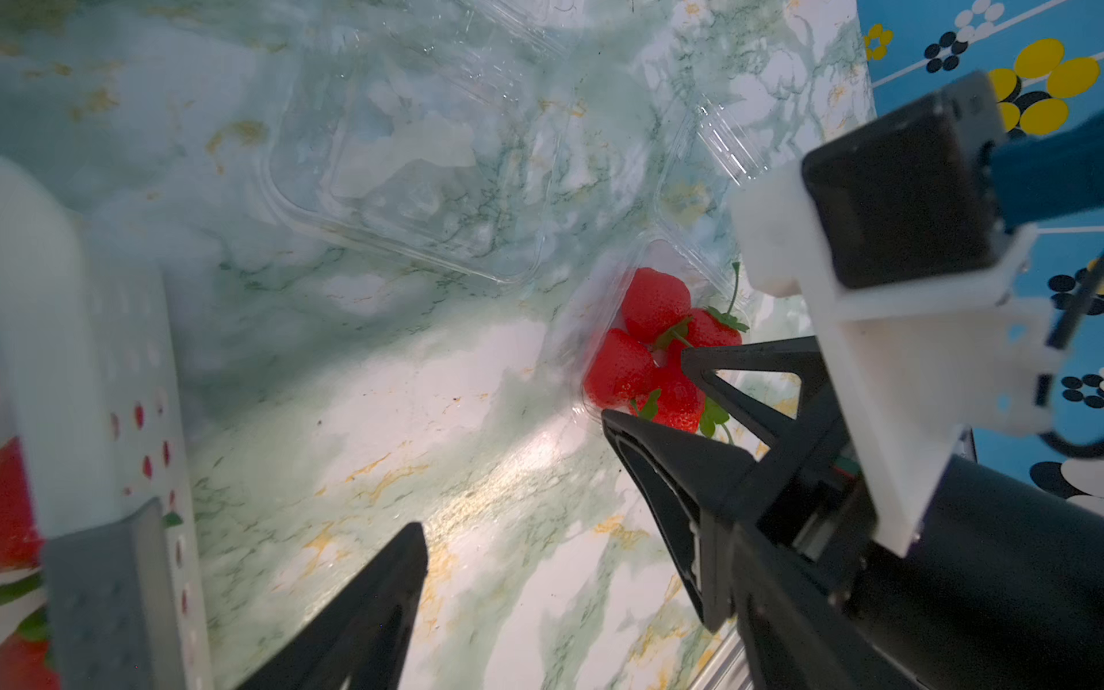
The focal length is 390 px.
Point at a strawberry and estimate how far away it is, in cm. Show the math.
Pixel: (657, 298)
Endpoints: (640, 341), (670, 274)
Apparent span = √((670 - 640)² + (341 - 274)²) = 73 px
Physical span ≈ 3.9 cm
Distance from the camera = focal length × physical span / apparent span = 390 × 3.9 / 73 = 20.8 cm
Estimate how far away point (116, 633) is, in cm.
7.1
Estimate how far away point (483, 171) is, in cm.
18.9
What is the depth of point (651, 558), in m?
0.244
